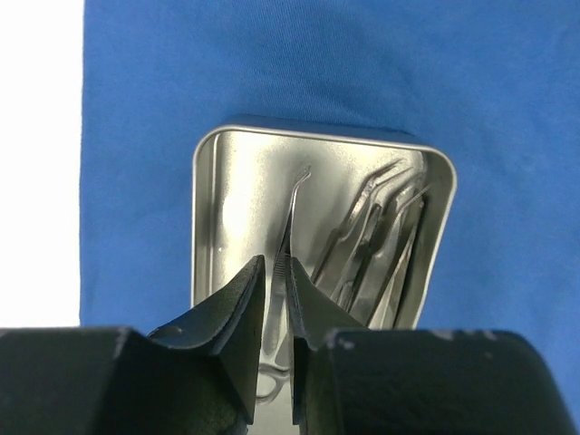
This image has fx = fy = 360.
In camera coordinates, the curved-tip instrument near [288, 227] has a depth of 15 cm.
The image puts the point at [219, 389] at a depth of 6 cm.
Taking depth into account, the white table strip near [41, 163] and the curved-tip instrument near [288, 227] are 11 cm apart.
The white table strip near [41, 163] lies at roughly 15 cm from the camera.
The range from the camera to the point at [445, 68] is 13 cm.
